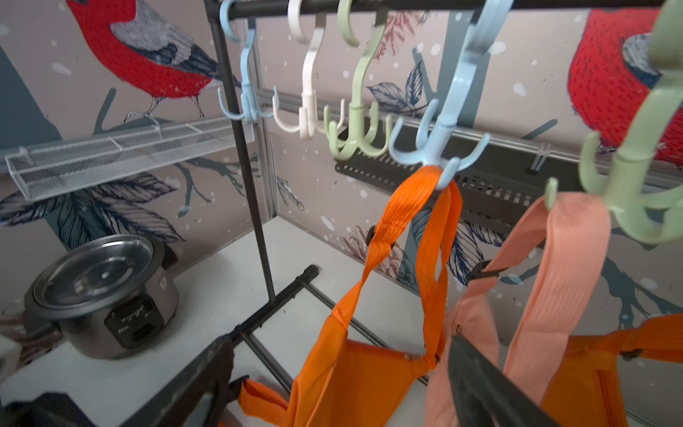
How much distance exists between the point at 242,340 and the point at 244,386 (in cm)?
11.0

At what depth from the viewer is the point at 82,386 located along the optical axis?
466mm

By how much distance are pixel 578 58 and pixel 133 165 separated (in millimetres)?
819

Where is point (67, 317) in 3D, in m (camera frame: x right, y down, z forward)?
(-0.454, 0.166, 0.398)

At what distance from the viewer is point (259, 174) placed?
89.6 centimetres

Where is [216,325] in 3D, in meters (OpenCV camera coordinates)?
(-0.296, 0.256, 0.577)

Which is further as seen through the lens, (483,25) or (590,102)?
(590,102)

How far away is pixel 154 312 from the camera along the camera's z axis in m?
0.50

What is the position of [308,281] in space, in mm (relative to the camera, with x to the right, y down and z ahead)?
(-88, 187, 681)

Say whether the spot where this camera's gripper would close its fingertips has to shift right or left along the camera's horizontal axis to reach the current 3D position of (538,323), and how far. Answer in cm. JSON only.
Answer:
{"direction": "right", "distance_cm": 13.5}

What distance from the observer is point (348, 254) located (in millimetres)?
824

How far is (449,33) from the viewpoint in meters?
0.44

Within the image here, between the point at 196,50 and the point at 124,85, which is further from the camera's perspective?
the point at 196,50

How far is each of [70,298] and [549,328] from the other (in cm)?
68.1

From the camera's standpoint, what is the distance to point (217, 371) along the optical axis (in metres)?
0.08

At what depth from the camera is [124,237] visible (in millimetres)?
538

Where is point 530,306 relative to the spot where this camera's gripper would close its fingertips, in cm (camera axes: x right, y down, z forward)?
(13.0, 1.1, 6.8)

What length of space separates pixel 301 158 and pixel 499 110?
55.3 cm

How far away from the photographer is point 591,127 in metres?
0.38

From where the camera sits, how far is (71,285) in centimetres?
44.9

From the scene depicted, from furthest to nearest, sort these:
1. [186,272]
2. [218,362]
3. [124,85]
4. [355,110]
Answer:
[186,272], [124,85], [355,110], [218,362]

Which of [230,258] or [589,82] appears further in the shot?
[230,258]

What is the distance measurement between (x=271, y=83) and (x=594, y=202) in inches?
30.59

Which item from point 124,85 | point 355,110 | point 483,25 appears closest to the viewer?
point 483,25

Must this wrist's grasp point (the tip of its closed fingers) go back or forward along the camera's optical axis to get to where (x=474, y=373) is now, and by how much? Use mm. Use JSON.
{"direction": "back", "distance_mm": 19}

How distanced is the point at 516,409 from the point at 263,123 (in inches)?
34.15

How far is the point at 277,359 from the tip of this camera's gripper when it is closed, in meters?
0.51
